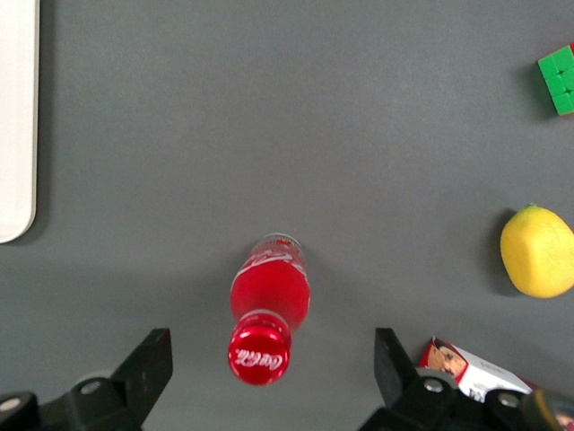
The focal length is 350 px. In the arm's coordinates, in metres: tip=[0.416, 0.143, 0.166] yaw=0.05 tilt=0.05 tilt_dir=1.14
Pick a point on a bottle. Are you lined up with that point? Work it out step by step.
Bottle: at (269, 297)
Where the gripper would land: (269, 329)
Error right in the picture: about -0.002 m
Error up in the picture: about 0.004 m
Picture right, in the arm's axes = (cos(yaw), sin(yaw)) = (cos(0.05), sin(0.05)) = (0.999, 0.050)
Picture up, in the arm's axes = (-sin(yaw), cos(yaw)) = (-0.050, 0.999)
Move = error right * picture right + error up * picture up = -0.002 * (0.999, 0.050) + 0.004 * (-0.050, 0.999) = (-0.002, 0.004) m
Goal = tip + move = (0.416, 0.143) + (-0.002, 0.004) = (0.414, 0.147) m
Distance to move = sqrt((-0.002)^2 + 0.004^2) = 0.004 m
Lined up (within 0.02 m)? 0.004 < 0.02, so yes
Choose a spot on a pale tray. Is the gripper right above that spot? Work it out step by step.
Pale tray: at (16, 116)
Where the gripper would land: (269, 329)
Error right in the picture: about -0.231 m
Error up in the picture: about 0.134 m
Picture right, in the arm's axes = (cos(yaw), sin(yaw)) = (cos(0.05), sin(0.05)) = (0.999, 0.050)
Picture up, in the arm's axes = (-sin(yaw), cos(yaw)) = (-0.050, 0.999)
Move = error right * picture right + error up * picture up = -0.231 * (0.999, 0.050) + 0.134 * (-0.050, 0.999) = (-0.237, 0.122) m
Goal = tip + move = (0.416, 0.143) + (-0.237, 0.122) = (0.179, 0.265) m
Distance to move = sqrt((-0.237)^2 + 0.122^2) = 0.267 m
Lined up (within 0.02 m)? 0.267 >= 0.02, so no
